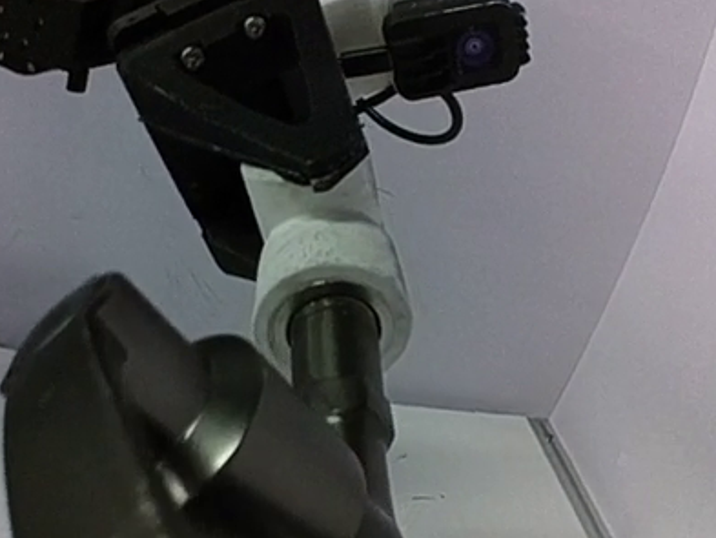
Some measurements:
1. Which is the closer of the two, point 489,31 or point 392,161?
point 489,31
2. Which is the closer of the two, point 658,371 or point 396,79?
point 396,79
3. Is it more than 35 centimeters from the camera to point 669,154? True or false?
true
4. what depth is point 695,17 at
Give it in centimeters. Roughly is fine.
~60 centimeters
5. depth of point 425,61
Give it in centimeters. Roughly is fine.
~23 centimeters
